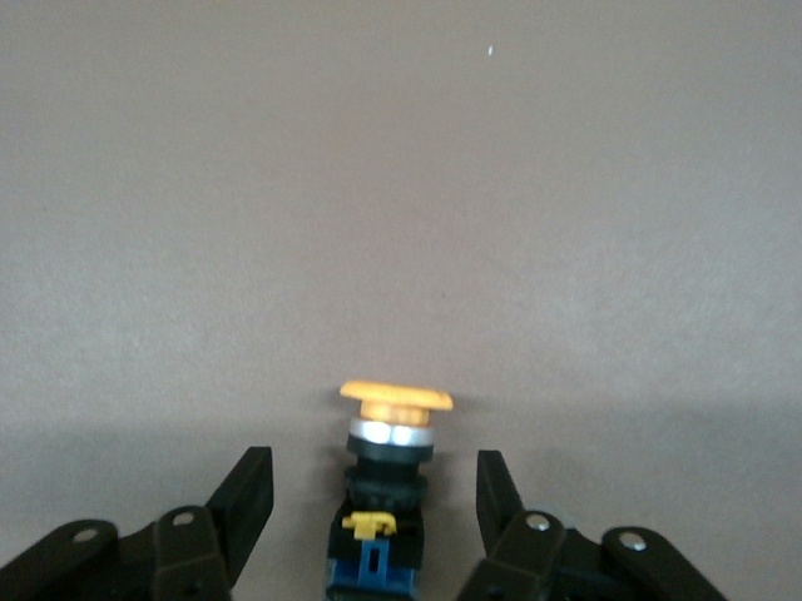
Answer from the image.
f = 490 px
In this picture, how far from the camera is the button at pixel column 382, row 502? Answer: 0.151 m
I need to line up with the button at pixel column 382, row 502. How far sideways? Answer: right by 0.003 m
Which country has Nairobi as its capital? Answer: Kenya
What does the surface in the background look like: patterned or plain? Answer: It is a plain greyish surface with no printed pattern.
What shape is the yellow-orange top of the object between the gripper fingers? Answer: Wide and flat, like a mushroom cap
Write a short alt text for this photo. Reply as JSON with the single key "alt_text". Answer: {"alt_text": "A push button with a yellow-orange cap lies on a plain grey surface between two black gripper fingers."}
